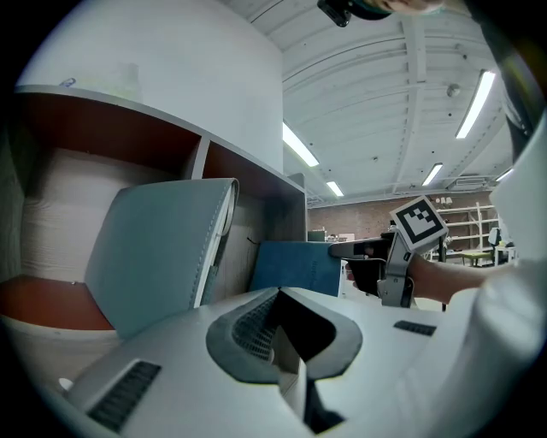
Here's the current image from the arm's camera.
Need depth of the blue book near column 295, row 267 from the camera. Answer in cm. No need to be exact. 28 centimeters
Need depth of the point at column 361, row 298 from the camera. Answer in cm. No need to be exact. 199 centimeters
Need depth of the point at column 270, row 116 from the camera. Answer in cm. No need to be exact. 45 centimeters
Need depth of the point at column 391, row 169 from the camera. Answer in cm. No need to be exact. 256 centimeters
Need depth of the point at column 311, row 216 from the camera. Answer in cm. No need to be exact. 540 centimeters
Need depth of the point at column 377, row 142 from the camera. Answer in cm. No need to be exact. 183 centimeters
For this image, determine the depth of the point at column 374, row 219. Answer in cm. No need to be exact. 399 centimeters
